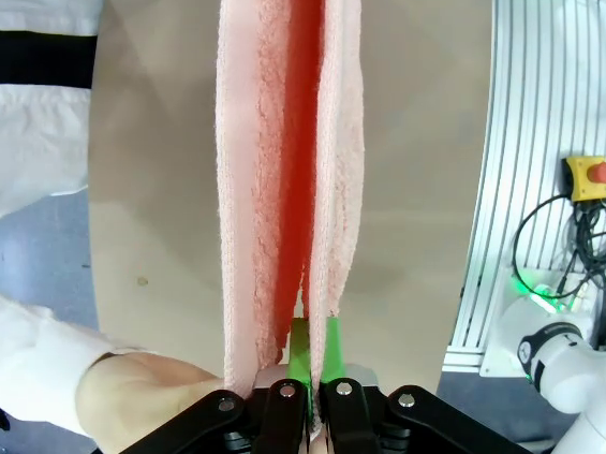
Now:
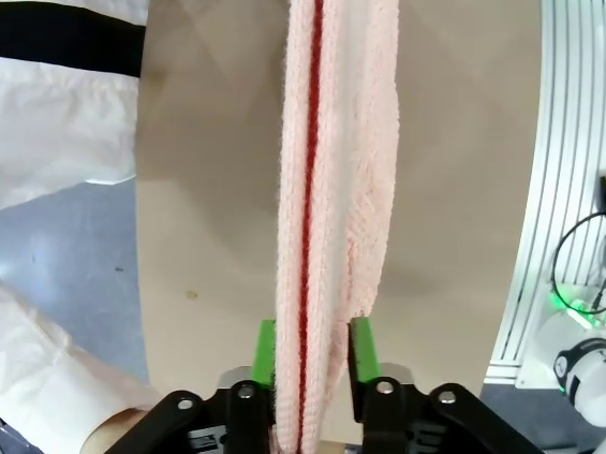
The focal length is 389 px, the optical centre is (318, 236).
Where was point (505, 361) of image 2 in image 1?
[468, 348]
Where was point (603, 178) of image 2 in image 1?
[564, 160]
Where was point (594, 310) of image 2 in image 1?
[559, 295]
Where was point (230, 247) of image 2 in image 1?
[177, 231]
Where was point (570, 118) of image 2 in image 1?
[527, 100]
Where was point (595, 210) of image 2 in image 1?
[557, 193]
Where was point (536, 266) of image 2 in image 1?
[496, 250]
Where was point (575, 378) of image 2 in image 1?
[539, 363]
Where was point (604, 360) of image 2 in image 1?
[569, 343]
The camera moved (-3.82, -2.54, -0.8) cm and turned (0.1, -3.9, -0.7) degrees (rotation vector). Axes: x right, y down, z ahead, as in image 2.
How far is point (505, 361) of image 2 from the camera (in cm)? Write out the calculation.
Same point in image 1: (468, 348)
Lens distortion: too large to triangulate
Estimated depth ≈ 71.7 cm
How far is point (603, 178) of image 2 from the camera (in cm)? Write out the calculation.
Same point in image 1: (564, 160)
Lens distortion: too large to triangulate
Estimated depth ≈ 60.2 cm
